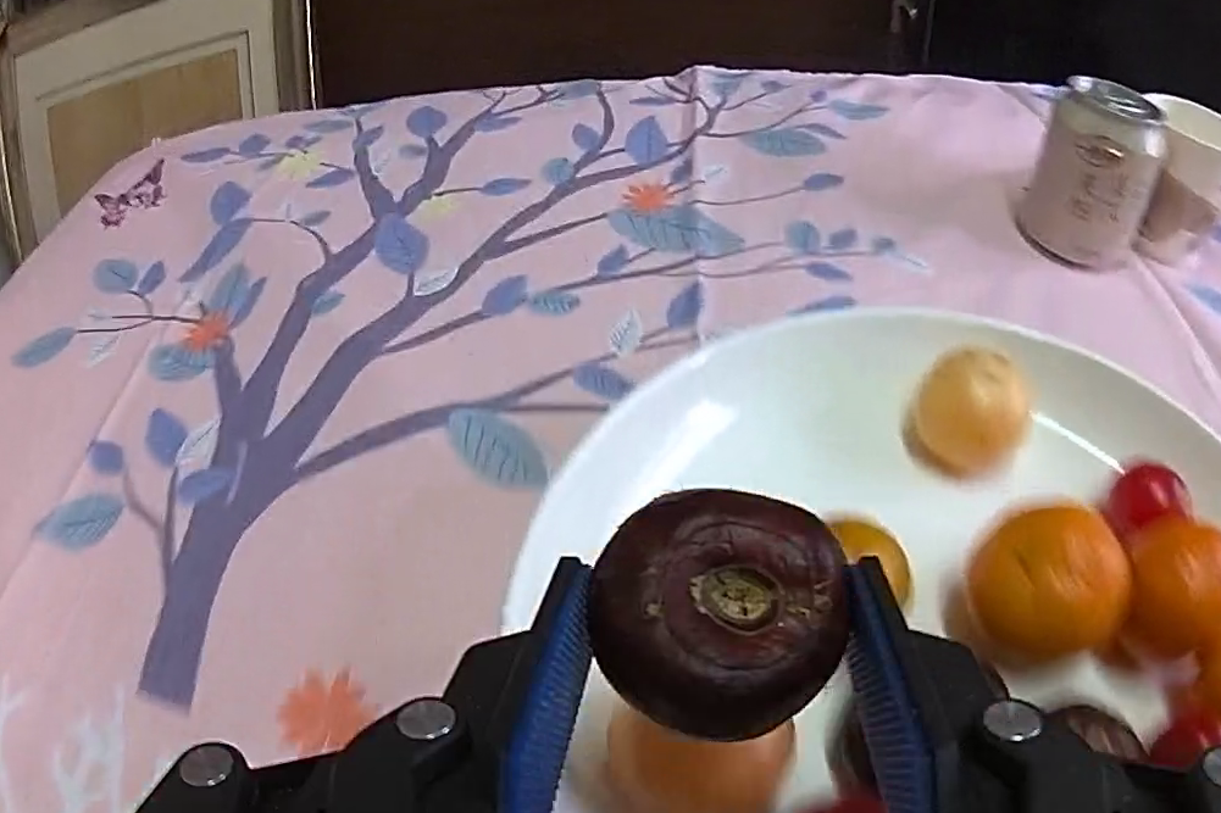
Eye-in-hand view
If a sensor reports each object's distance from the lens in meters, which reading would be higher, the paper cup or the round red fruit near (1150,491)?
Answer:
the paper cup
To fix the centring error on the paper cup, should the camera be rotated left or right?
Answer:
right
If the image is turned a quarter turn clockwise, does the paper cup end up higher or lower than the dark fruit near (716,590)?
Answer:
lower
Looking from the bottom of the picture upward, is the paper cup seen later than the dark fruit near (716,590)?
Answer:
yes
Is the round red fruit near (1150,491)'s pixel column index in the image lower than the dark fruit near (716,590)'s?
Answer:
no
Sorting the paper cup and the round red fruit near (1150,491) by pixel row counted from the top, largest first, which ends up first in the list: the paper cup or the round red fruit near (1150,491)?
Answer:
the round red fruit
